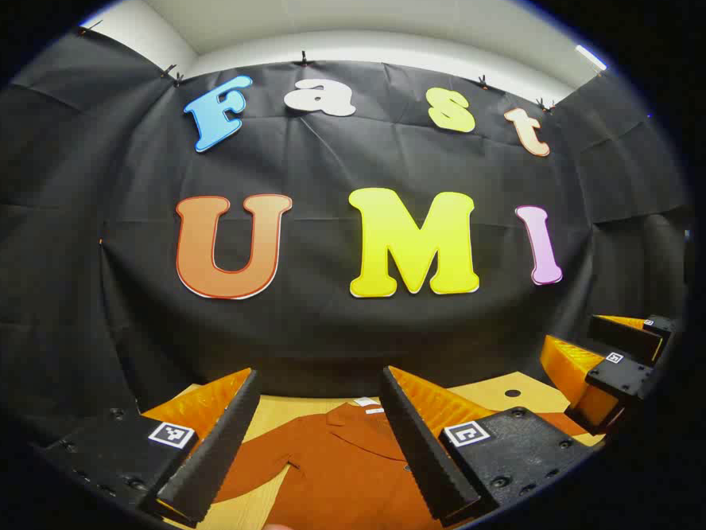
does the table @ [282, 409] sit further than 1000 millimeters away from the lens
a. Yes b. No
b. No

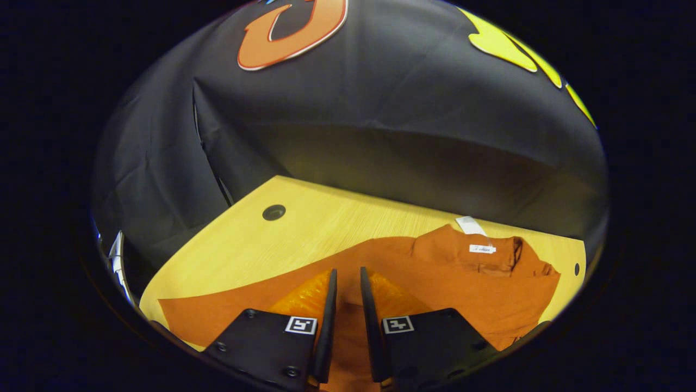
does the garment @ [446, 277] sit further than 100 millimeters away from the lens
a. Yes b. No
a. Yes

